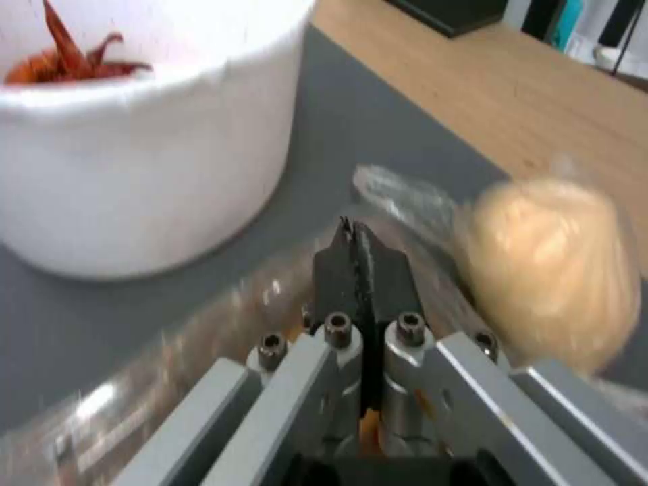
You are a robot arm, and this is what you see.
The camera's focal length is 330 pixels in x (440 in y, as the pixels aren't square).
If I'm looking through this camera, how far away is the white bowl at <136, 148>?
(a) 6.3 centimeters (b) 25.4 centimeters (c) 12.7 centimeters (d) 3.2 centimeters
(c) 12.7 centimeters
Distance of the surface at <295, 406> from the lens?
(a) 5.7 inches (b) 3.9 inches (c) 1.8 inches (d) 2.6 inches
(d) 2.6 inches
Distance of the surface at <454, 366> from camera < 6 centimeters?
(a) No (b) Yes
(a) No
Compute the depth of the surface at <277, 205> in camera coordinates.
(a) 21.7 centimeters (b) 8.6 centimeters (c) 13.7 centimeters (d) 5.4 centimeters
(a) 21.7 centimeters
